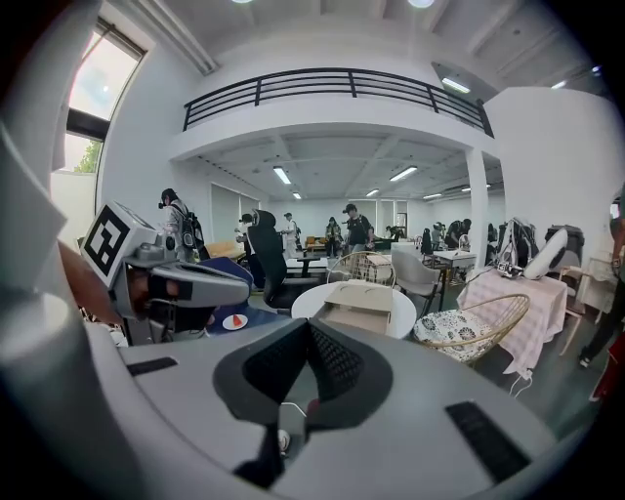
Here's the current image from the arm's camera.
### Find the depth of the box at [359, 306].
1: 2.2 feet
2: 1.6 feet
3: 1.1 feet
2

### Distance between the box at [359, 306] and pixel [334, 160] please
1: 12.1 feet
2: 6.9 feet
1

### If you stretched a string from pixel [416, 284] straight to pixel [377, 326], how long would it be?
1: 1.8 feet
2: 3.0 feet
2

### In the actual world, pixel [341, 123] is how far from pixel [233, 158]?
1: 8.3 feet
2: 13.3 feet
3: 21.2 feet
1

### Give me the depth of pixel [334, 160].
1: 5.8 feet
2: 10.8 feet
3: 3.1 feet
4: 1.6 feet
2

